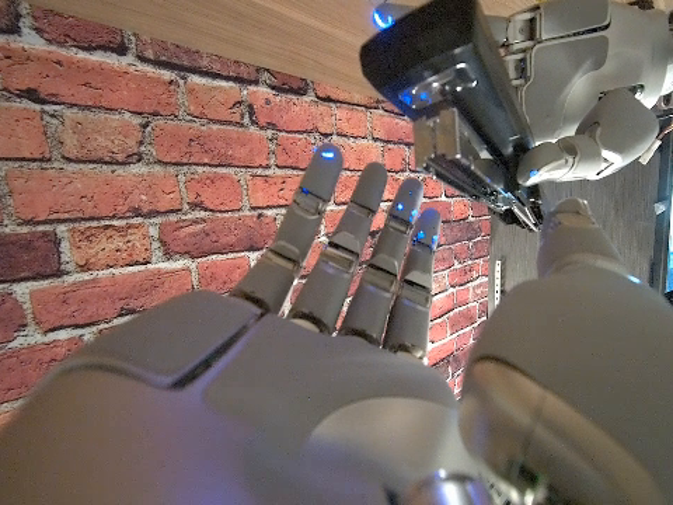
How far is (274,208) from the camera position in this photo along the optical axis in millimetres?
626

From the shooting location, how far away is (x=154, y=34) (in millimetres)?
505

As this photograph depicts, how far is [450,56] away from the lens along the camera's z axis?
0.085 m

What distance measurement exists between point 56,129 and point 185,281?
0.235 meters

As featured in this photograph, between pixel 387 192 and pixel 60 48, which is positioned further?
pixel 387 192

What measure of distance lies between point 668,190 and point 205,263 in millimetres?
1965

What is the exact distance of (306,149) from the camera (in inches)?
25.95

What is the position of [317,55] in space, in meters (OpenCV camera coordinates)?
(-0.027, -0.312, 0.559)

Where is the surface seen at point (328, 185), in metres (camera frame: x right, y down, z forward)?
(-0.002, -0.025, 0.131)

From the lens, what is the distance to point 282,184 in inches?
24.90

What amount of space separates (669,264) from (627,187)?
44.6 cm

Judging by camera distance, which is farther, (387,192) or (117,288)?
(387,192)

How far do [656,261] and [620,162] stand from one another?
6.022 ft

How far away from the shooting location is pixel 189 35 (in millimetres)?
507

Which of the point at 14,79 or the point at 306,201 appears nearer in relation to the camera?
the point at 306,201

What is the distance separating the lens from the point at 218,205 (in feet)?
1.876

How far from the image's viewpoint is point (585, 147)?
183mm

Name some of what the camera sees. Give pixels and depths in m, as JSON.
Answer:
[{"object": "stapler", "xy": [438, 63], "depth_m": 0.088}]
